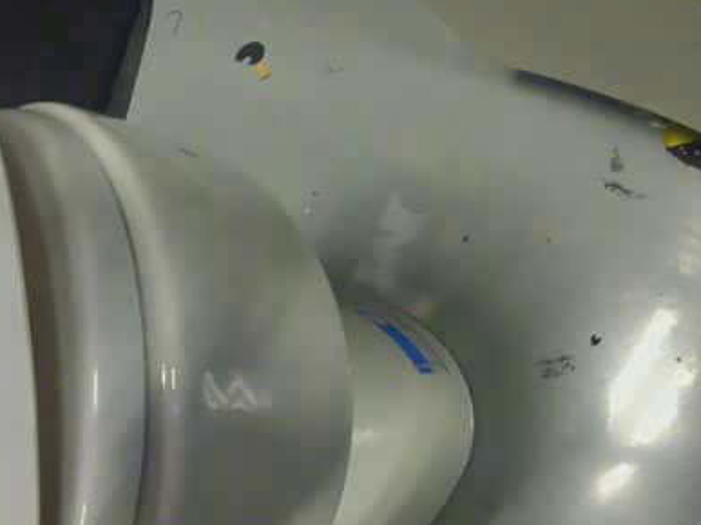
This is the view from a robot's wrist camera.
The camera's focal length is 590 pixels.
Estimate the true distance between point (401, 252) and the glossy grey floor at (540, 267).
a: 0.15 m b: 0.25 m c: 0.42 m d: 0.09 m
a

What's the z-distance of the glossy grey floor at (540, 267) from the camera?
a: 1.12 m b: 5.07 m c: 2.38 m d: 0.52 m
d

Tell me the distance between the camera and point (401, 252).
a: 0.98 m b: 0.61 m
b

Which sits in front relative to the camera, point (468, 200) or point (221, 96)?
a: point (221, 96) b: point (468, 200)
b

Point (355, 212) is how far from the camera?
a: 1.30 m b: 2.60 m c: 0.32 m d: 0.65 m
d

depth from camera for point (477, 67)
a: 0.59 m b: 2.59 m c: 1.23 m
a

What's the distance to point (560, 171) from the camera position?
a: 0.53 m b: 0.34 m c: 1.30 m d: 0.83 m
a

How far into the scene is point (249, 134), counting from the camera?
a: 0.40 m b: 0.76 m
b

